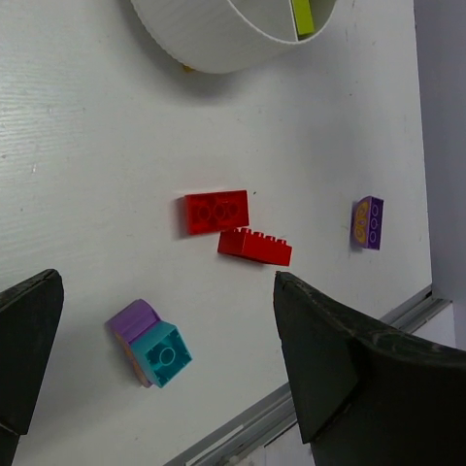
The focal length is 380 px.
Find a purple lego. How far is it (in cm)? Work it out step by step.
Pixel: (369, 209)
Endpoints: (365, 247), (369, 196)
Apparent size = √((369 − 365)² + (247 − 196)²) = 51 px
True size ≈ 6.1 cm
Distance = focal length × true size ÷ apparent size = 380 × 6.1 ÷ 51 = 45.5 cm
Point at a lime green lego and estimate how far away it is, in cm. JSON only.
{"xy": [305, 18], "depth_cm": 26.4}
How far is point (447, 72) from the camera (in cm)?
57.9
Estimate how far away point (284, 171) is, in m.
0.394
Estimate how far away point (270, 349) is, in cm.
39.1
